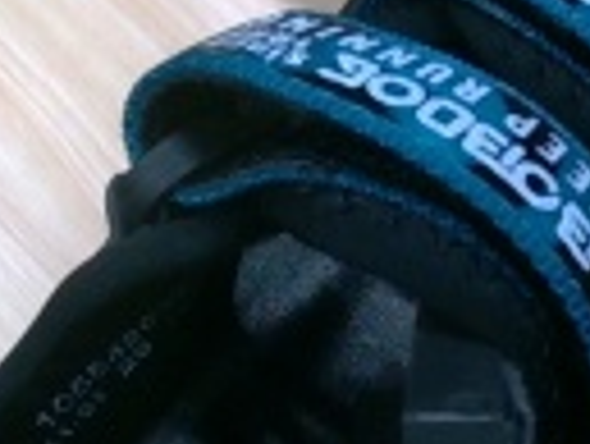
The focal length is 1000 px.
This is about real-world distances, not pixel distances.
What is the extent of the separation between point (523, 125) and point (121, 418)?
47mm

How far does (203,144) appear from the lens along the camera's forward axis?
0.353 feet

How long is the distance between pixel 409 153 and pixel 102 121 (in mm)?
221

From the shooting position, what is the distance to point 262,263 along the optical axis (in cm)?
10.9

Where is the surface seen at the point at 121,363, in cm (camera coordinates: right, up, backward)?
(-1.6, -1.3, -9.9)

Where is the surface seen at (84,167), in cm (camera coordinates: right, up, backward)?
(-5.6, 1.5, -29.6)

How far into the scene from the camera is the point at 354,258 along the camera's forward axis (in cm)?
9.4

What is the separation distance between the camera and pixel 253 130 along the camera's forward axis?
0.339ft

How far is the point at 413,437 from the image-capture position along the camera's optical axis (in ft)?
0.246

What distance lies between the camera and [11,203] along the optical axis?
297mm

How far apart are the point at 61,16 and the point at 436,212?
239 millimetres

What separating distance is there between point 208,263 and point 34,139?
0.210 metres

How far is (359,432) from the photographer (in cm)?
10.5

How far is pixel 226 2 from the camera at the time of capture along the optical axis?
30.0cm

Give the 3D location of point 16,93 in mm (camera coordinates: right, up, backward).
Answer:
(-76, 36, -304)

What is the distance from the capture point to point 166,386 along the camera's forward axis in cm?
10.3
